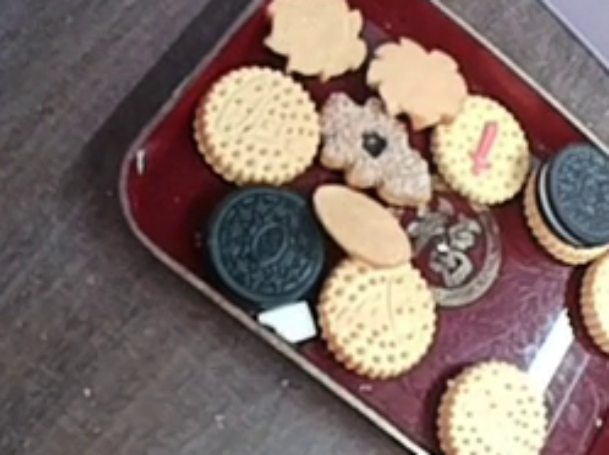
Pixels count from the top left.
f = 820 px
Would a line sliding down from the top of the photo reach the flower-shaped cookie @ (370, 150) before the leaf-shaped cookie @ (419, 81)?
no
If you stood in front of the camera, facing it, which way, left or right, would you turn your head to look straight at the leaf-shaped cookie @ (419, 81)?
left
